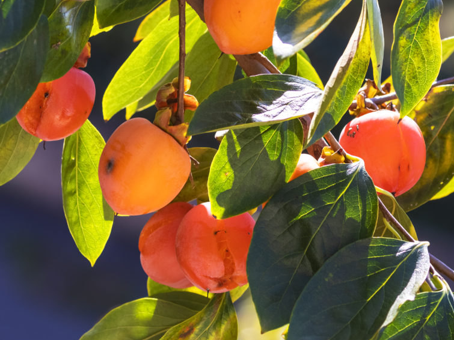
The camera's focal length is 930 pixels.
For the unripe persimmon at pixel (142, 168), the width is 63 millimetres.
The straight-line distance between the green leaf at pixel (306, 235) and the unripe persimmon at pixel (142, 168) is 124 millimetres.
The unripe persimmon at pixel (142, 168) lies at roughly 632 millimetres from the camera.
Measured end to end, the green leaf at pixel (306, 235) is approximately 114 millimetres.
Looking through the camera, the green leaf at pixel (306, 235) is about 596 millimetres away.
